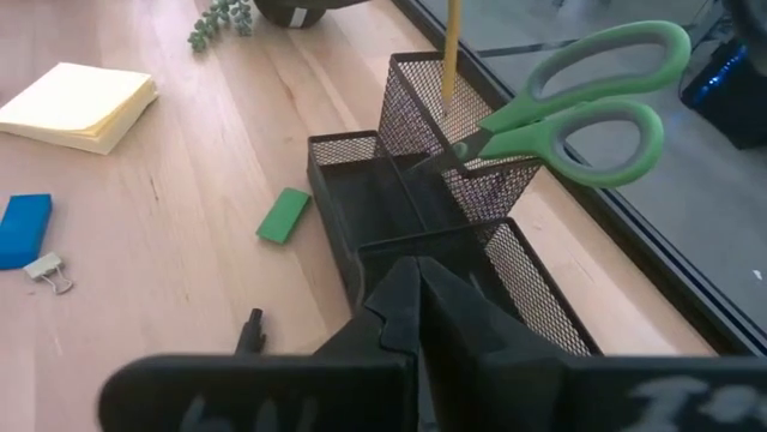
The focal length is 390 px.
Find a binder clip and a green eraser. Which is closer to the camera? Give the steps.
Binder clip: at (44, 270), depth: about 21.7 cm
Green eraser: at (284, 215), depth: about 27.0 cm
Comparison: 21.7 < 27.0
Closer to the camera: binder clip
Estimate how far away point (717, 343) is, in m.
0.27
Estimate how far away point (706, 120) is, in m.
2.27
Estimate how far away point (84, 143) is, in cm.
27.0
